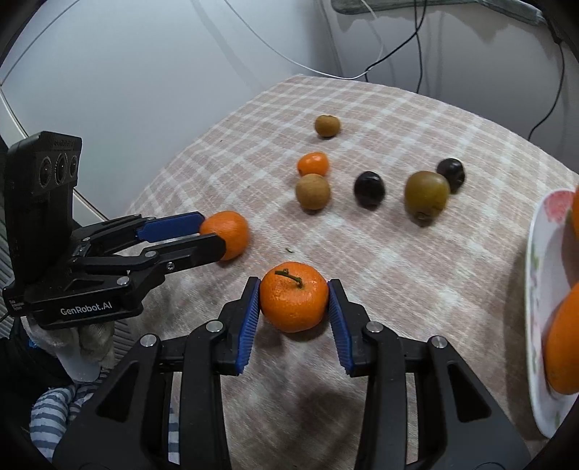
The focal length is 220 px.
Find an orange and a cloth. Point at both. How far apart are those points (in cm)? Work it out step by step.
Orange: at (292, 291), depth ≈ 10.1 cm
Cloth: at (451, 278), depth ≈ 10.8 cm
Offset in the image plane ≈ 9.7 cm
Depth offset = 10.8 - 10.1 = 0.7 cm
Distance = √(offset in the image plane² + depth offset²) = √(9.7² + 0.7²) = 9.7 cm
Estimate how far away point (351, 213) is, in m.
0.159
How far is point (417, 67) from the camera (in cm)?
30.3
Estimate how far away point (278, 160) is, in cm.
22.3
